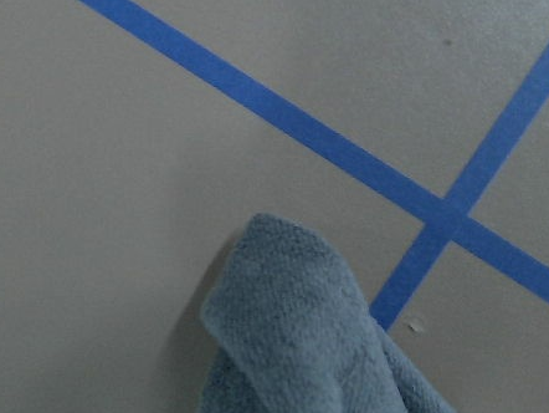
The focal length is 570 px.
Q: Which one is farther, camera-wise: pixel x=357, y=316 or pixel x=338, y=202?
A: Pixel x=338, y=202.
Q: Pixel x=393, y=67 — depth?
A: Around 19.7 centimeters.
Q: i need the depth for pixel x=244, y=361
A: Around 16.1 centimeters.
